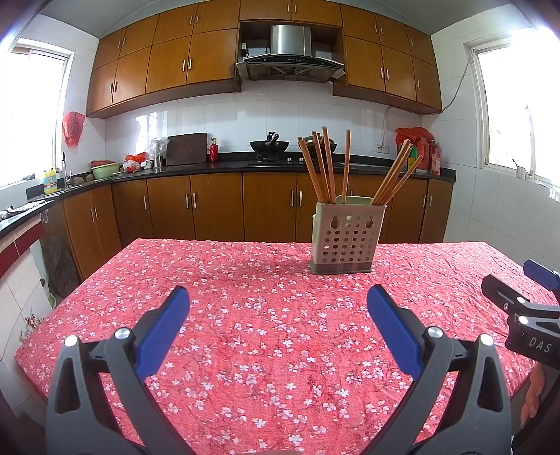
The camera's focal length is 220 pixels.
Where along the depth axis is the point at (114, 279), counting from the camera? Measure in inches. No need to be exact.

13 inches

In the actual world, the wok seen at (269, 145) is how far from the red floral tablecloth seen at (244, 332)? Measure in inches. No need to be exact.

57 inches

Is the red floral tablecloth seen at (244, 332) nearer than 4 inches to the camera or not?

no

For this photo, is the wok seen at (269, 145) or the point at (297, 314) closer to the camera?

the point at (297, 314)

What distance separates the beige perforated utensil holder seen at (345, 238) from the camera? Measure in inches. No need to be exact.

15 inches

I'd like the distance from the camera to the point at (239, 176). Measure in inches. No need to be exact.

56 inches

